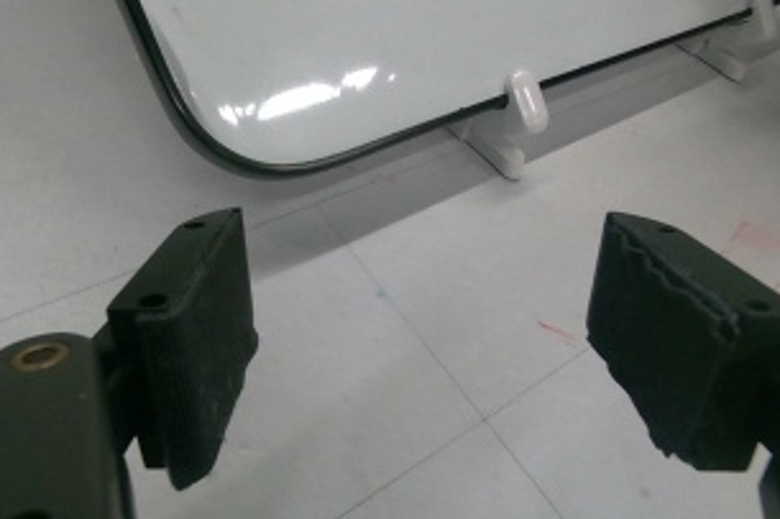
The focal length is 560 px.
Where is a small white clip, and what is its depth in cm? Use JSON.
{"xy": [494, 129], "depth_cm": 20.7}
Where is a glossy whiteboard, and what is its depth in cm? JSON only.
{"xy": [303, 77], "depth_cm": 15.6}
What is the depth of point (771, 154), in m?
0.260
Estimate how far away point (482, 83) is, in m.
0.188
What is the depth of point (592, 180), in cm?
22.6
